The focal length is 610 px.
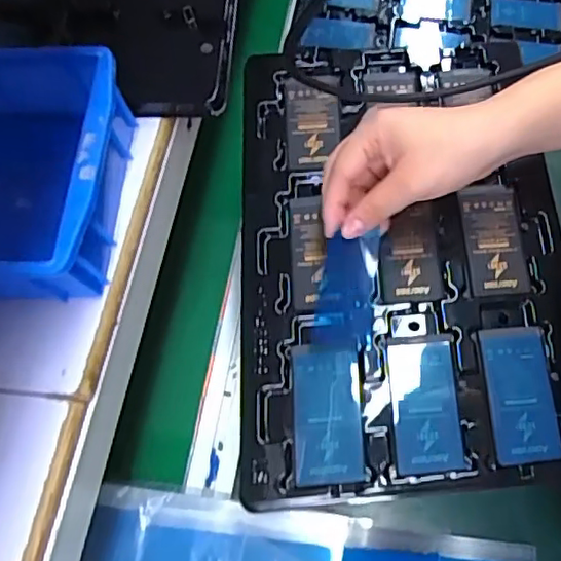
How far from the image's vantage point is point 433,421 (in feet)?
1.25

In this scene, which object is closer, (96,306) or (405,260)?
(96,306)

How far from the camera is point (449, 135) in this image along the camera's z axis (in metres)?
0.34

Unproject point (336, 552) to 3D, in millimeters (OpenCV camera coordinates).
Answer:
(52, 209, 504)

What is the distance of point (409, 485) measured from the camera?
37.1 centimetres

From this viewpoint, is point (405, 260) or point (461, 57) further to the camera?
point (461, 57)

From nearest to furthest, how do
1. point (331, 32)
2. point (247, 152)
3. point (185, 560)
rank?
point (247, 152)
point (185, 560)
point (331, 32)

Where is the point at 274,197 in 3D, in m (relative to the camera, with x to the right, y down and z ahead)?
(0.001, -0.061, 0.436)

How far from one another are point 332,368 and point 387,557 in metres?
0.20

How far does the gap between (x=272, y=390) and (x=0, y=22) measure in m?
0.31

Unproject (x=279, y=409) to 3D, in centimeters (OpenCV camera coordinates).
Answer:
(0.5, 7.8, 39.8)

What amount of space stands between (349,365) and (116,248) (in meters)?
0.16

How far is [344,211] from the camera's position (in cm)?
38.0

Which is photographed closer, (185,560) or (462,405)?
(462,405)

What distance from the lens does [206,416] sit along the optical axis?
1.867ft

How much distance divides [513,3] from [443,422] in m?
0.49

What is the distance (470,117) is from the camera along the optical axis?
1.143 ft

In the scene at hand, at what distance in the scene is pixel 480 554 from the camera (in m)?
0.50

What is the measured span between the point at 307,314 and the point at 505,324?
134 millimetres

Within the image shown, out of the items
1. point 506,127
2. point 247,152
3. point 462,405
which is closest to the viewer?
point 506,127

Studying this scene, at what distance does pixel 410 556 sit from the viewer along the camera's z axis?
502 millimetres

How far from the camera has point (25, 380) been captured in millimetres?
359

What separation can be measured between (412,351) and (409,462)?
0.219ft
